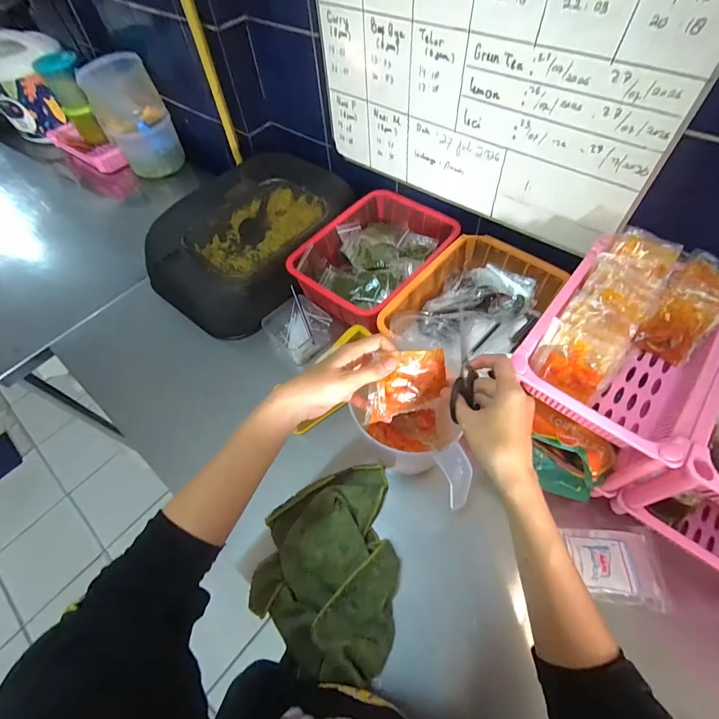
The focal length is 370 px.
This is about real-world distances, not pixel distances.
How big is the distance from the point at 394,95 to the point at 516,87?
0.22 metres

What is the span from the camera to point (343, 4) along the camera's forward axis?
2.016 feet

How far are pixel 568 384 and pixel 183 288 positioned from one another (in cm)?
73.7

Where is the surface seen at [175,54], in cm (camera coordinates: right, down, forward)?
(-51.8, -85.6, 105.2)

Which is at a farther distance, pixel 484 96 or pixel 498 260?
pixel 498 260

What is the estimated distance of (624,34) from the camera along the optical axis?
1.382ft

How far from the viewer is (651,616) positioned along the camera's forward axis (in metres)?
0.61

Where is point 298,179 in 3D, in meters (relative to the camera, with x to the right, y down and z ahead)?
(-0.169, -0.496, 1.034)

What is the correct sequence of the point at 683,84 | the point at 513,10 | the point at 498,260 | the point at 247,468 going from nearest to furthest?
the point at 247,468
the point at 683,84
the point at 513,10
the point at 498,260

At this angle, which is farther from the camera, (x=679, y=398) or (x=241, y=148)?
(x=241, y=148)

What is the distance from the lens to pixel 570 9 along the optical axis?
1.429 ft

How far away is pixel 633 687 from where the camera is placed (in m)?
0.27

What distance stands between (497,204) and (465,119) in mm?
145

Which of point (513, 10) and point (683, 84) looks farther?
point (513, 10)

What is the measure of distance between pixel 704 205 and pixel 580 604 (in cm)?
54.0

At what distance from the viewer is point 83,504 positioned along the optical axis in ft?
5.29

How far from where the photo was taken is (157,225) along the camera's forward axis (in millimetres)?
793

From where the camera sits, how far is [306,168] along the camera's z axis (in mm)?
1025

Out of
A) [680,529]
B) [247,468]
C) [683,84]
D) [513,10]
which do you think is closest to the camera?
[247,468]

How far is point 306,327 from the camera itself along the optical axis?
73.1cm

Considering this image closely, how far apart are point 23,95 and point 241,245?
3.157 ft

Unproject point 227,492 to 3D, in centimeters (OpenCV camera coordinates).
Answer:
(-12.5, 12.5, 35.3)

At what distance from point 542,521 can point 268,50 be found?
1.04 m
